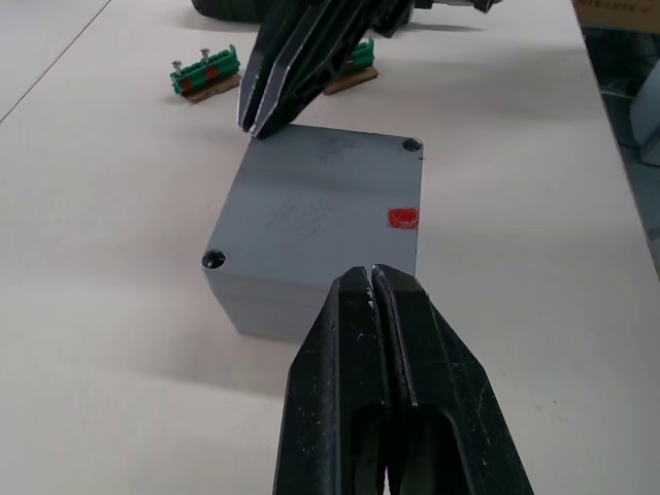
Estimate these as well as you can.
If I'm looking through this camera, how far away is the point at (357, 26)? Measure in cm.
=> 15.2 cm
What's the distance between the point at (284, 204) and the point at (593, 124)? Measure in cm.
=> 23.0 cm
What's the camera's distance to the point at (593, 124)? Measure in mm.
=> 261 mm
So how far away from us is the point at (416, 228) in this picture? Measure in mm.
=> 142 mm
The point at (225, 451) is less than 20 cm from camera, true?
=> yes
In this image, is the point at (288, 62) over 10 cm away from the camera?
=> yes
